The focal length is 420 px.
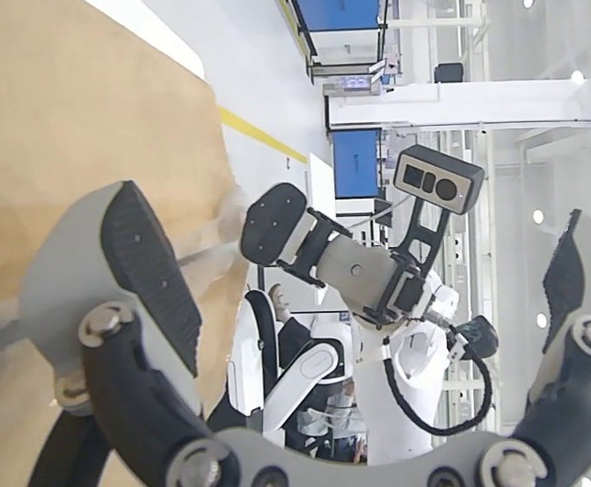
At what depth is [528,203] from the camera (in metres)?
5.918

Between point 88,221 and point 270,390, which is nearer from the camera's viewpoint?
point 88,221

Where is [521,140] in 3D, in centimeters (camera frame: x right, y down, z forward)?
(340.3, -153.6, 580.7)

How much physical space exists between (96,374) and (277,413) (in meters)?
2.124

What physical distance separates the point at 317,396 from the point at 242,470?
2302mm

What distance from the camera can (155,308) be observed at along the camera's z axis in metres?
0.093

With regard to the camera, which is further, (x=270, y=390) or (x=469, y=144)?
(x=469, y=144)

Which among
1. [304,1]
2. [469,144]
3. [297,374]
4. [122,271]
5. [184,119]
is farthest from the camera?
[469,144]

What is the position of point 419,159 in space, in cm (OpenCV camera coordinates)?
(9.7, -6.5, 31.6)

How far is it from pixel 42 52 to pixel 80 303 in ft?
0.392

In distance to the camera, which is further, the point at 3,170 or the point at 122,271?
the point at 3,170

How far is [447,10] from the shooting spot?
539.3cm

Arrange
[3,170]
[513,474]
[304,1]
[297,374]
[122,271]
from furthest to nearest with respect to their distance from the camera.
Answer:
1. [304,1]
2. [297,374]
3. [3,170]
4. [122,271]
5. [513,474]

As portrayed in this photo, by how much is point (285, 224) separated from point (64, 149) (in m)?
0.159

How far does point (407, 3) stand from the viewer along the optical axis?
532.2cm

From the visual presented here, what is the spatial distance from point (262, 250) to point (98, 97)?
147mm

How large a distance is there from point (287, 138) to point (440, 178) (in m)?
4.096

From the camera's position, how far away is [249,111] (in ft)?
10.268

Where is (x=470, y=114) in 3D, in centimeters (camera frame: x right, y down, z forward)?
(226.6, -166.9, 509.0)

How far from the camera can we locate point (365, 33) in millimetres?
4786

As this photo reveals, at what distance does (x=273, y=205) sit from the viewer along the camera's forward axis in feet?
0.970

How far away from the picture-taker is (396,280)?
0.287 m

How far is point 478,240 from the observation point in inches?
248.66
